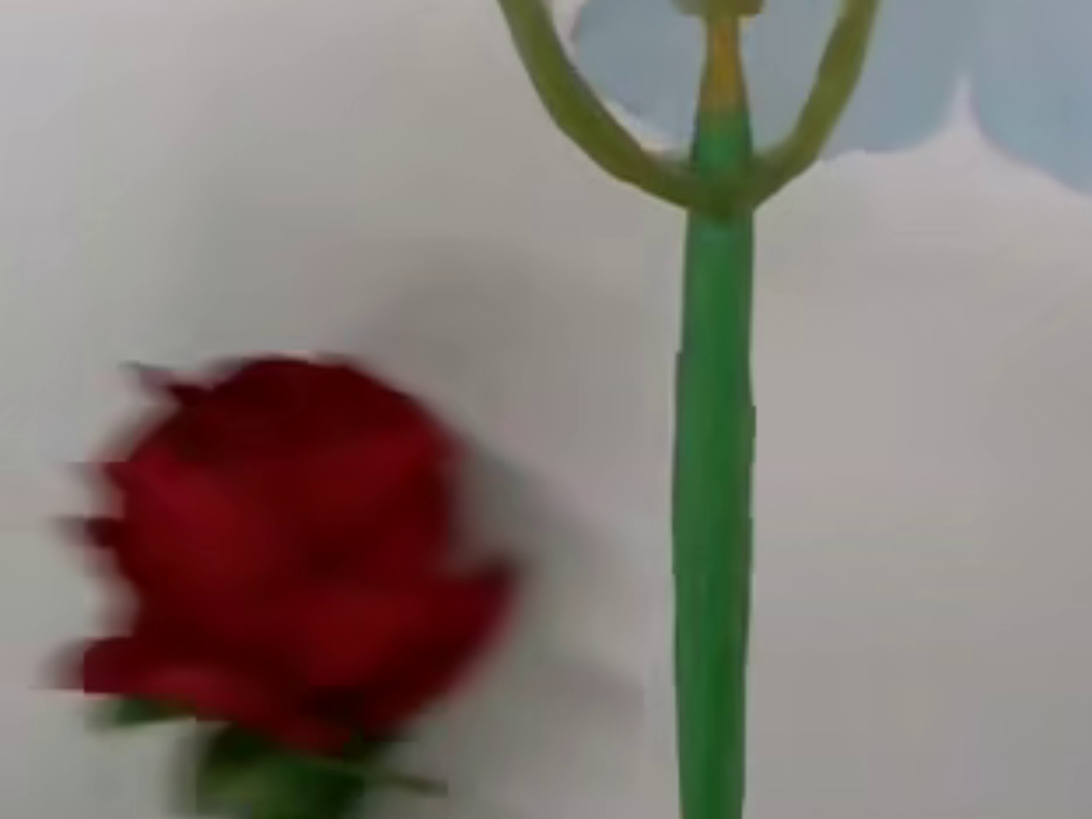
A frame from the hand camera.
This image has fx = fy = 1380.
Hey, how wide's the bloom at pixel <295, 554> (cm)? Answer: Approximately 7.7 cm.
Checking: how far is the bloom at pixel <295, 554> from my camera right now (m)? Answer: Looks like 0.232 m.
